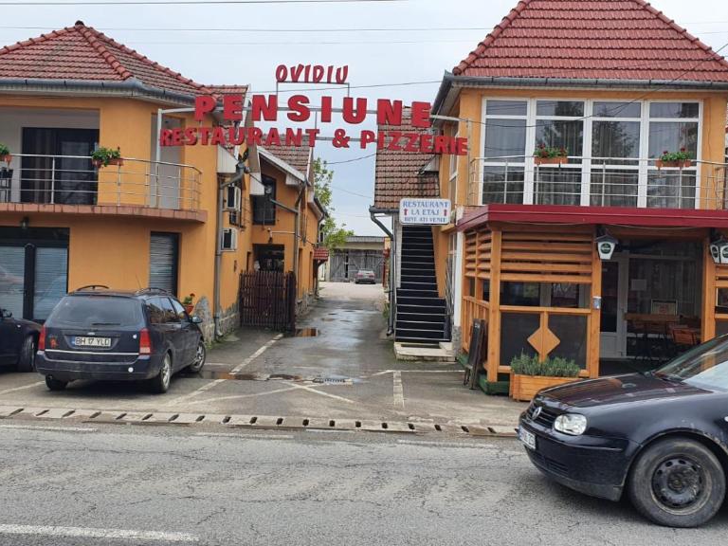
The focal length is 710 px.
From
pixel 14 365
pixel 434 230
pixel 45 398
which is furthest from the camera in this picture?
pixel 434 230

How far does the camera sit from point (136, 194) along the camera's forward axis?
50.3 ft

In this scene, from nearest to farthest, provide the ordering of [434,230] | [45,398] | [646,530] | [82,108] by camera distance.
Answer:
[646,530] < [45,398] < [82,108] < [434,230]

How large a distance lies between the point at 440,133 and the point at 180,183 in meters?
7.34

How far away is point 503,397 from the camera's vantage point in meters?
11.6

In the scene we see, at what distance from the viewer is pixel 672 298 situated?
52.6 feet

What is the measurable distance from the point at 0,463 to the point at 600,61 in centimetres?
1407

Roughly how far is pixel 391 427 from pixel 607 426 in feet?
12.7

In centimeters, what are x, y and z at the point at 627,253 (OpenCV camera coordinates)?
(568, -42, 1583)

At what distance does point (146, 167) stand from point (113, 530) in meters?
11.9

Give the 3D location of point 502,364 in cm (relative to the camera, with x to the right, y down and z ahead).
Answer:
(225, 149, 1178)

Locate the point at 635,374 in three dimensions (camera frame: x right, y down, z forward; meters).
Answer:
(2.61, 0.98, 7.08)

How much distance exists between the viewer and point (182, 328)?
11.8 m

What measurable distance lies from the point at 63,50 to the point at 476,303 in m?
11.2

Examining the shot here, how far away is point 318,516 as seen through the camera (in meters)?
5.39

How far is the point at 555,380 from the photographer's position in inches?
441

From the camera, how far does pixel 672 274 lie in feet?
52.5

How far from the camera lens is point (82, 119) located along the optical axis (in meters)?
17.1

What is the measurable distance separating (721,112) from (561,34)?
379 cm

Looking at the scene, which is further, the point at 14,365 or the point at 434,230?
the point at 434,230

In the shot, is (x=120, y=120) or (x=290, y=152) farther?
(x=290, y=152)

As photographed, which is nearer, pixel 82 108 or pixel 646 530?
pixel 646 530

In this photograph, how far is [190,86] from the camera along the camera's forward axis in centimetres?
1703
